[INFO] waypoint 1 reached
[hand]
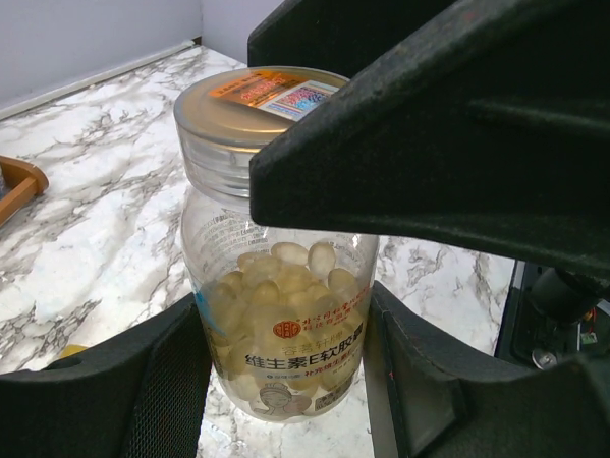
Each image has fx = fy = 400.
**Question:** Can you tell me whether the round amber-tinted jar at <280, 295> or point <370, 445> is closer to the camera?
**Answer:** The round amber-tinted jar at <280, 295>.

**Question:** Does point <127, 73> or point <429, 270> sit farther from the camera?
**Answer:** Point <127, 73>.

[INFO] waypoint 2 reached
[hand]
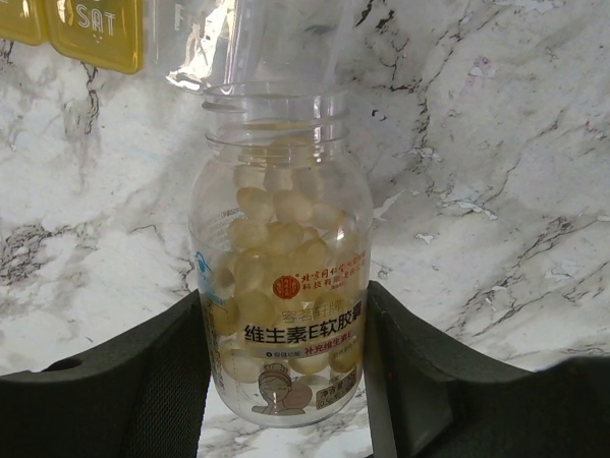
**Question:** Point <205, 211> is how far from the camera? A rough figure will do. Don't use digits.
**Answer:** Four inches.

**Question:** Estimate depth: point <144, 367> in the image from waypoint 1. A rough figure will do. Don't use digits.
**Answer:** Three inches.

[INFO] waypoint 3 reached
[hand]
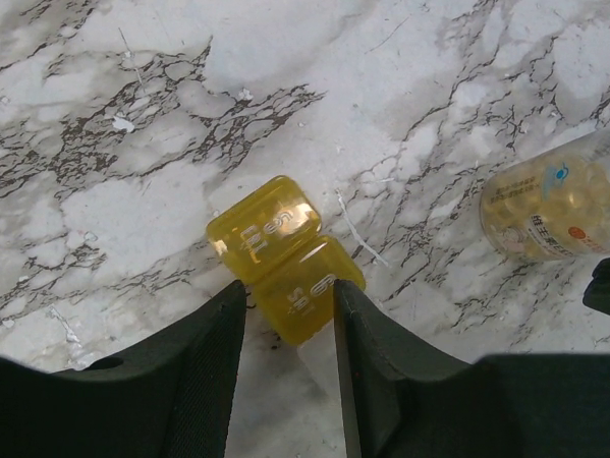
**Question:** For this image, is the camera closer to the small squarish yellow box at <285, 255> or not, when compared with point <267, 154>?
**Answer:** Yes.

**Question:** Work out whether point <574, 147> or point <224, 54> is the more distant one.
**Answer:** Point <224, 54>.

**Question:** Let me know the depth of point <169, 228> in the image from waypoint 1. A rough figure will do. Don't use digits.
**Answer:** Nineteen inches.

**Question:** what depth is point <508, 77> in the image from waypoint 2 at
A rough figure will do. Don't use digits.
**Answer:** Five inches.

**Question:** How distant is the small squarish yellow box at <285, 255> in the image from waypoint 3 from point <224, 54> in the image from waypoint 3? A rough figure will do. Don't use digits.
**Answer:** Four inches.

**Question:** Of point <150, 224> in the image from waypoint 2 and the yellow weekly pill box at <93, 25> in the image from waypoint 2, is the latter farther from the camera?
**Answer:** No.

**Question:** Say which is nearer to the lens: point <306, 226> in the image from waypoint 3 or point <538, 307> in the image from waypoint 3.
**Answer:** Point <306, 226> in the image from waypoint 3.

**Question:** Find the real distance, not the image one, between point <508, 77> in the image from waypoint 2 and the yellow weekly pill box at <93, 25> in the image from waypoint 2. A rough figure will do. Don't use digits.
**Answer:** Five inches.

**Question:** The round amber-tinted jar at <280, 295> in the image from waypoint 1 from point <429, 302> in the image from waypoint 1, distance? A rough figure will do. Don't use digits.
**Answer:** Sixteen inches.

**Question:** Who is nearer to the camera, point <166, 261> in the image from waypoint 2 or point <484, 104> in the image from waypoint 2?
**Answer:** Point <484, 104> in the image from waypoint 2.

